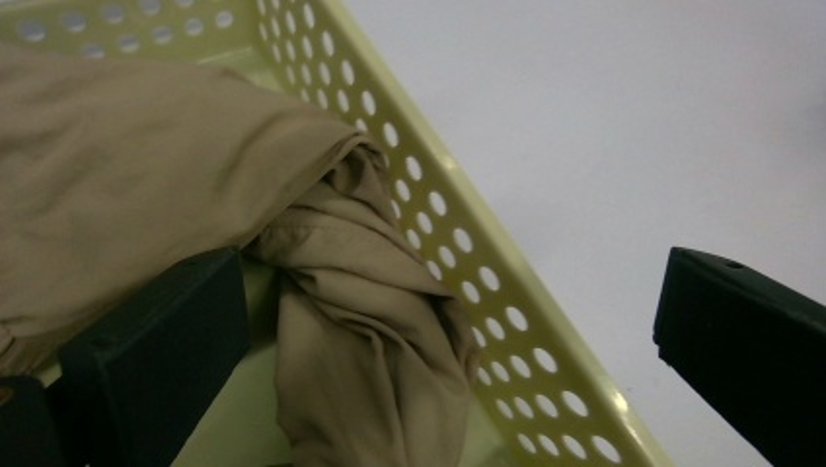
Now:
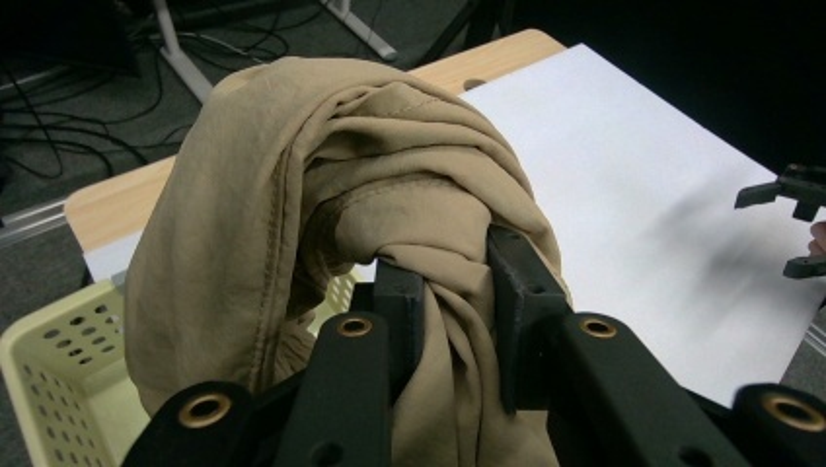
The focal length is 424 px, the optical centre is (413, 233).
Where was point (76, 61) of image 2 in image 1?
out of view
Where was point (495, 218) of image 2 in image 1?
moved
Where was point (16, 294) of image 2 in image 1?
out of view
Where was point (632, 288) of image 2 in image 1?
[785, 167]
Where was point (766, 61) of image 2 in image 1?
out of view
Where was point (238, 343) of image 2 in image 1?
moved
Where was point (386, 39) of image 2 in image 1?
out of view
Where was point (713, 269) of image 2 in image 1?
out of view
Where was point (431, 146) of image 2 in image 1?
moved
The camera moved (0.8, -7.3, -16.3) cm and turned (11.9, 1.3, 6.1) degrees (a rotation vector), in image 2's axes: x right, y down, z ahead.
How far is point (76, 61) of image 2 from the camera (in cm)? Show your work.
Same point in image 1: out of view, so can't triangulate
Depth ≈ 129.6 cm
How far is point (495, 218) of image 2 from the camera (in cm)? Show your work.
Same point in image 1: it moved, so can't triangulate
Depth ≈ 10.7 cm
